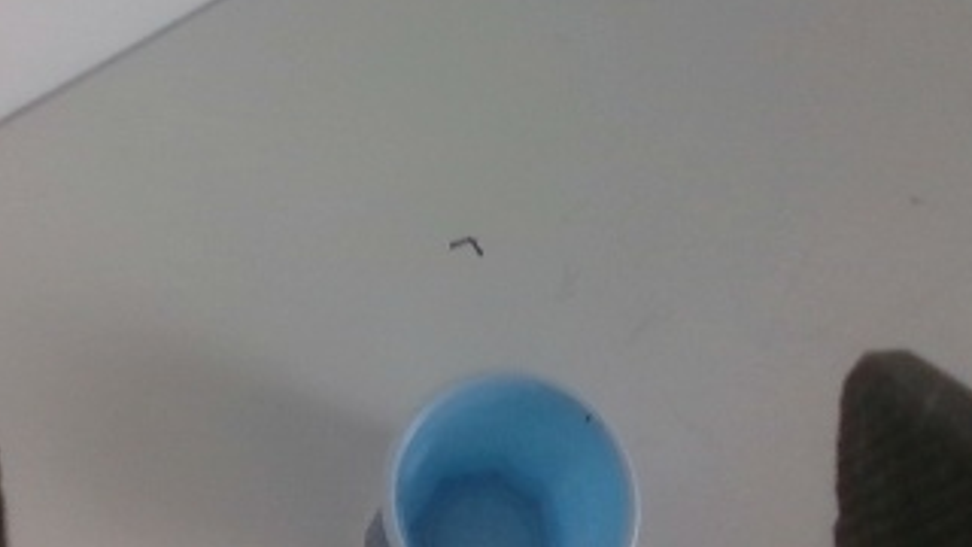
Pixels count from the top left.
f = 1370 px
[request] right shift needed to reach the cup at 511,509? True or false?
[reply] True
[request] Operator here: in the gripper camera, should I jog up or down to aim at the cup at 511,509? Use a full sentence.
[reply] In my own camera frame, to point at the cup at 511,509 I have to go down.
[request] Along the approach direction, how far must the gripper still advance to reach the cup at 511,509? Use a full sentence.
[reply] Ignoring sideways offset, the cup at 511,509 is ahead of the fingertips along the approach axis by 27.8 centimetres.
